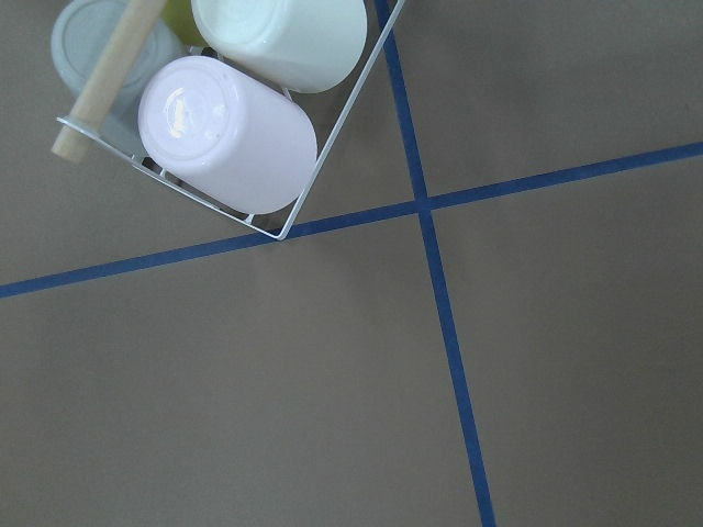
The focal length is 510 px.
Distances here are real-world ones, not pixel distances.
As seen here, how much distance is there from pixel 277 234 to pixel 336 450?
0.17 m

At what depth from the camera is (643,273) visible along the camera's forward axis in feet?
1.22

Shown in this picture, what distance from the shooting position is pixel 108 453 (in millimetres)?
397

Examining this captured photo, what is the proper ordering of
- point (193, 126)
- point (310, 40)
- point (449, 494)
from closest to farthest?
point (193, 126)
point (310, 40)
point (449, 494)

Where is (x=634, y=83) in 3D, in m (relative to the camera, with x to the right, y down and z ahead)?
(0.211, -0.137, 0.381)

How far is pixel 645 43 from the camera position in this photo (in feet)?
1.25

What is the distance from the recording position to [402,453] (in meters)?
0.38

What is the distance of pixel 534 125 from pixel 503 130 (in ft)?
0.07

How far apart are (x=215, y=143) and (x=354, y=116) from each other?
0.18 metres

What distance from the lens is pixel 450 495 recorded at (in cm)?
37.5

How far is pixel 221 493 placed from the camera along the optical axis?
38.8 cm

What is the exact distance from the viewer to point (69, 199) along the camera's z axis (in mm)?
412

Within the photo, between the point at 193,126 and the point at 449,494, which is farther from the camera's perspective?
the point at 449,494

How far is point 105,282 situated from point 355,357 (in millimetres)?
207

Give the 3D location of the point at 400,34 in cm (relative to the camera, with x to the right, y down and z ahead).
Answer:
(3.8, -18.1, 39.8)

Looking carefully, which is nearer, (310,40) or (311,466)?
(310,40)

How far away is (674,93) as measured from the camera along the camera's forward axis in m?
0.38
